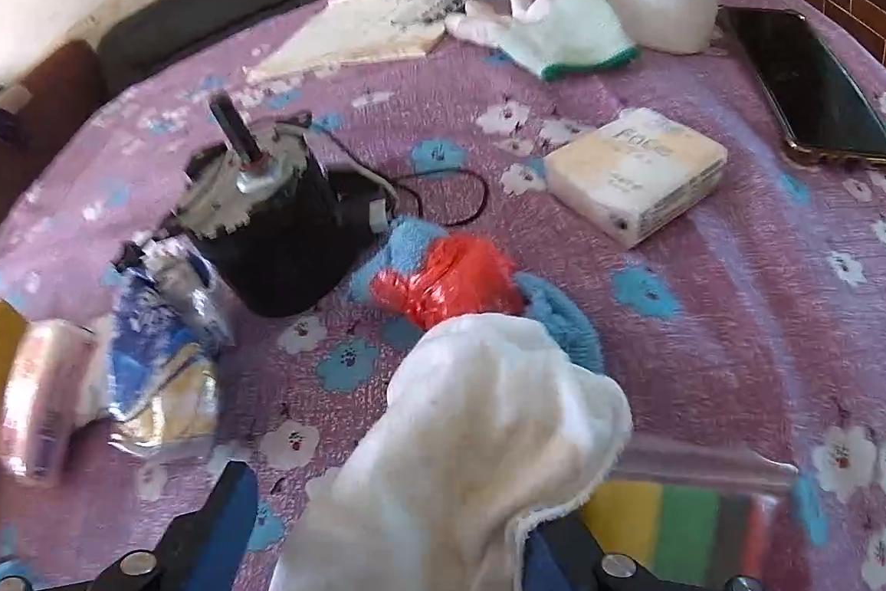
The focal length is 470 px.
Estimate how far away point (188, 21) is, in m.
1.18
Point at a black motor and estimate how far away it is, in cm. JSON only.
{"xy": [267, 225], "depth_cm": 15.6}
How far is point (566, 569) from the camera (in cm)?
7.3
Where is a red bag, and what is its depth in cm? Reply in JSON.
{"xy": [444, 279], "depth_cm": 12.8}
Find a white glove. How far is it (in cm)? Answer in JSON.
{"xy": [551, 26], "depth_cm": 21.3}
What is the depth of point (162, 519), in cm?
15.6
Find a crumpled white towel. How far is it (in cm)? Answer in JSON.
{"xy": [444, 509], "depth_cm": 9.6}
